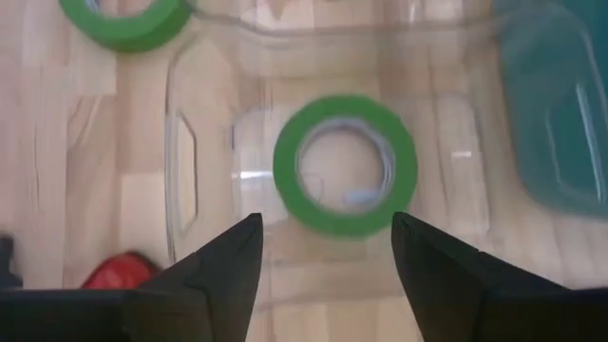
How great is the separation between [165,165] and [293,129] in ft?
0.405

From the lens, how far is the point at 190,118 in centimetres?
28.9

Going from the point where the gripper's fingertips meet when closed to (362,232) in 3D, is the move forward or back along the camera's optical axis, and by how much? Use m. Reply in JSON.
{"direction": "forward", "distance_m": 0.144}

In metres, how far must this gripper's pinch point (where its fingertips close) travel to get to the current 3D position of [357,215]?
0.150

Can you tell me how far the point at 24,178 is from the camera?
28.3 centimetres

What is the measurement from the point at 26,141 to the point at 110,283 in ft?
0.566

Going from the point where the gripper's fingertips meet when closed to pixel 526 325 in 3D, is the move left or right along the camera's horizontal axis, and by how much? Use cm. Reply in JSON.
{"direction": "right", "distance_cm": 2.7}

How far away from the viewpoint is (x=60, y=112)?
0.954ft

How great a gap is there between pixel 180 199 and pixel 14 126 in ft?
0.576

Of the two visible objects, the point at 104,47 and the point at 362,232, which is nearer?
the point at 362,232

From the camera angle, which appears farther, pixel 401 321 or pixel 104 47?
pixel 104 47

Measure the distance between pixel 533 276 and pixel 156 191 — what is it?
0.927 feet

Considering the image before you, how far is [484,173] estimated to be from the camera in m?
0.284

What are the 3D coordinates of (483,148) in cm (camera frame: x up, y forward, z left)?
(2.3, 28.5, -16.8)

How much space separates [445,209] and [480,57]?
0.499ft

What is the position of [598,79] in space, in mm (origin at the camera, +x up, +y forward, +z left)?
(54, 176, -170)

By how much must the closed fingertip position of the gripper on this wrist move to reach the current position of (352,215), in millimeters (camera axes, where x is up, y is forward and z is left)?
(-16, 145, -31)

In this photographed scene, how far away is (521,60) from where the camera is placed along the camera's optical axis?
0.246 m

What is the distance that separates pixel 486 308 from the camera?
0.061m

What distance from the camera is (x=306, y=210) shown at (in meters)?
0.254

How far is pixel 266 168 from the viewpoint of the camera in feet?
0.928

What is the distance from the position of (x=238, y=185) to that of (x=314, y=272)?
0.337 feet

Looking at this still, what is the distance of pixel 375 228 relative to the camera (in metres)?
0.253

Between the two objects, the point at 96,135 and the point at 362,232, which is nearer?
the point at 362,232

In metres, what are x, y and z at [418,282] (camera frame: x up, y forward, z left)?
(-0.031, 0.088, -0.033)
